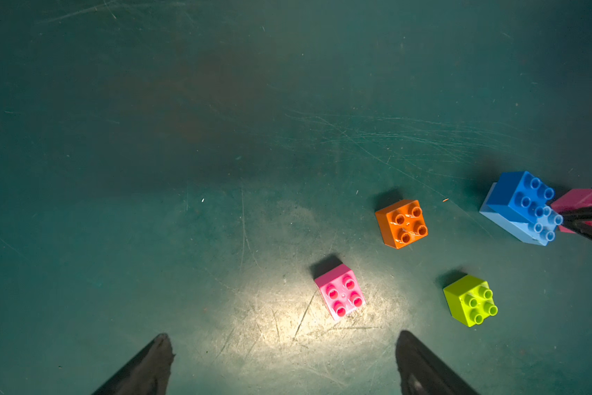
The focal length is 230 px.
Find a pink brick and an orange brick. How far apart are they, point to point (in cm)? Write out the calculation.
Pink brick: at (337, 283), depth ≈ 19.5 cm
Orange brick: at (400, 219), depth ≈ 19.9 cm
Offset across the image ≈ 7.3 cm
Depth offset = 19.9 - 19.5 = 0.4 cm
Straight-line distance = sqrt(offset across the image^2 + depth offset^2) = sqrt(7.3^2 + 0.4^2) = 7.3 cm
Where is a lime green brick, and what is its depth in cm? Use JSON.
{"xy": [467, 293], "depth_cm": 21.6}
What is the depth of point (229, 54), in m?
0.19
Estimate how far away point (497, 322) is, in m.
0.24
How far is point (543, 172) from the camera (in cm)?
23.7
